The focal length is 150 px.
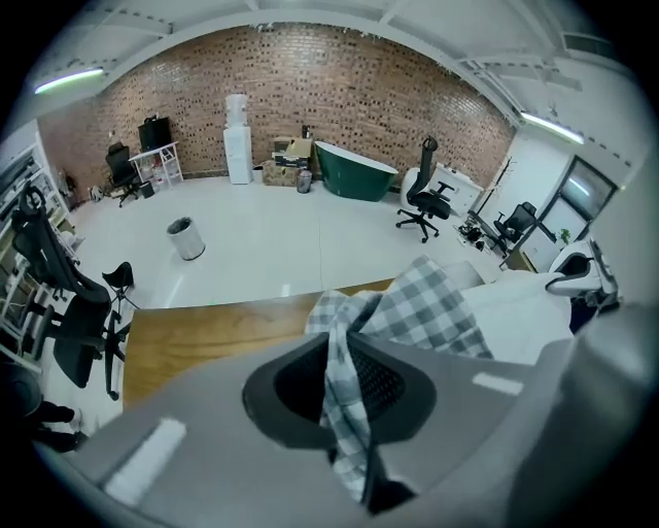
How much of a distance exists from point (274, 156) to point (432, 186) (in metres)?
3.026

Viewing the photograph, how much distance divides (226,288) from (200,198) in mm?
1702

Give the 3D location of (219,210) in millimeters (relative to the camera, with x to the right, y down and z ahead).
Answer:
(-1398, -591, 1633)

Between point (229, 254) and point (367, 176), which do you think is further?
point (367, 176)

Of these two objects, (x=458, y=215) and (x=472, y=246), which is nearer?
(x=472, y=246)

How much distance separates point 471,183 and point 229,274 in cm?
421.5

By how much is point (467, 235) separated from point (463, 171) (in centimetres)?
167.5

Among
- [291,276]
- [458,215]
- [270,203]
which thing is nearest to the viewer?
[291,276]

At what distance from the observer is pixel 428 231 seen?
2120 millimetres

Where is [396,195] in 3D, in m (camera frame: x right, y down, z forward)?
(1.239, -1.243, 2.821)

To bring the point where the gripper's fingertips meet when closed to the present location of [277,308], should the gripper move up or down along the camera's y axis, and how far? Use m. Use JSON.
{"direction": "down", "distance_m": 0.057}

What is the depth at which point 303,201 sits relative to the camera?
2.024 meters

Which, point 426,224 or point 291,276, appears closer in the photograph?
point 291,276

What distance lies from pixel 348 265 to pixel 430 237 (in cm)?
144.6

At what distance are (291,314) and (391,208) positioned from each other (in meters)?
2.447

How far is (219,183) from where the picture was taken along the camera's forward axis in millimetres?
2112

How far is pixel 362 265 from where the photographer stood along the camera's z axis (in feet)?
4.640

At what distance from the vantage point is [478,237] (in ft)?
7.260

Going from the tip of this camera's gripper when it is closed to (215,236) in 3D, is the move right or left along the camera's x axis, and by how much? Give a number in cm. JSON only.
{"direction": "left", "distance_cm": 120.0}

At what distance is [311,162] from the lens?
89.31 inches

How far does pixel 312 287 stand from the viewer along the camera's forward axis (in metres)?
1.178

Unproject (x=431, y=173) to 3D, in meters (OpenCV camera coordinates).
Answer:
(2.048, -1.774, 2.709)

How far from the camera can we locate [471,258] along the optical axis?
1.903 meters

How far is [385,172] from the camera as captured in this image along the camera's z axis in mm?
2038

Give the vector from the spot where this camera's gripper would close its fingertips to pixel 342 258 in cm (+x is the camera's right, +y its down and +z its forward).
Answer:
(7.3, -5.9, 132.4)

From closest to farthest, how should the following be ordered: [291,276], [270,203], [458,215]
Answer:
[291,276] → [270,203] → [458,215]

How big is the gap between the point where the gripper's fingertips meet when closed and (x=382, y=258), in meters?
1.496
